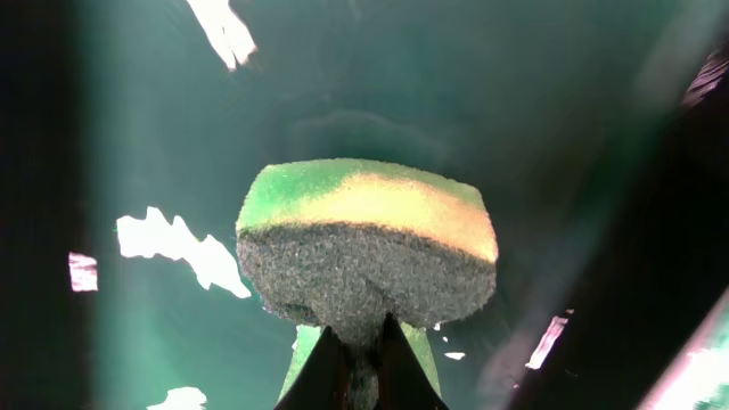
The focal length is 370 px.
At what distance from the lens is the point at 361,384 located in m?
0.082

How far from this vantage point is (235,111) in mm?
108

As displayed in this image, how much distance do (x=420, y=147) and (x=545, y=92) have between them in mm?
38

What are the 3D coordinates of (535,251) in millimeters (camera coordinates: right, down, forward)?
(57, 15, 123)

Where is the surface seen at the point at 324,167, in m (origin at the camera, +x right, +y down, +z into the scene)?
(-0.009, -0.008, 0.081)

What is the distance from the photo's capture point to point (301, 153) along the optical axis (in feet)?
0.369

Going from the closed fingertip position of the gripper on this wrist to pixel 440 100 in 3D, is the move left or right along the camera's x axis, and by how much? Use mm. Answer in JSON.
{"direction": "right", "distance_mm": 22}

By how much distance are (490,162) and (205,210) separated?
91 mm

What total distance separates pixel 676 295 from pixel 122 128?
0.167 meters

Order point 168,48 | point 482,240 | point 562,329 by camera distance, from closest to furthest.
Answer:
1. point 482,240
2. point 168,48
3. point 562,329

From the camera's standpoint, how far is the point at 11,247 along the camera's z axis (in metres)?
0.107

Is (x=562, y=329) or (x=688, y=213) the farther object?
(x=562, y=329)

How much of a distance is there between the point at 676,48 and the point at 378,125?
3.23 inches

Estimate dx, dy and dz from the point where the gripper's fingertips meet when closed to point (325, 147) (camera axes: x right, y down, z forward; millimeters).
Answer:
(-11, -51, 17)

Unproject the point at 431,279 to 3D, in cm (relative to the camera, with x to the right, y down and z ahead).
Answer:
(1.4, 1.5, 7.8)

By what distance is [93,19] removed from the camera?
3.86 inches

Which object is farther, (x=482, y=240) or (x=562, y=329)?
(x=562, y=329)

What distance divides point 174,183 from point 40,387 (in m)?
0.092

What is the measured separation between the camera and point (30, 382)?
127 mm

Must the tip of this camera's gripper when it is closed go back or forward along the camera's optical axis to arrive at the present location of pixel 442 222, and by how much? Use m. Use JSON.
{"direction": "back", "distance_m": 0.018}

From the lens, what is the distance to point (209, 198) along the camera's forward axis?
0.389ft

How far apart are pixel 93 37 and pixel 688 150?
6.58 inches

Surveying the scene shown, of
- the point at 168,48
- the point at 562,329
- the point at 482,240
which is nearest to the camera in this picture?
the point at 482,240

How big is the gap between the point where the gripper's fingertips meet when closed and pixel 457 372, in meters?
0.070

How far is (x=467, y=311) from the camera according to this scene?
83mm

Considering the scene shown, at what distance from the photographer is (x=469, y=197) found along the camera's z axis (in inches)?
3.45

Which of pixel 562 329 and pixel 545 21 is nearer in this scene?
pixel 545 21
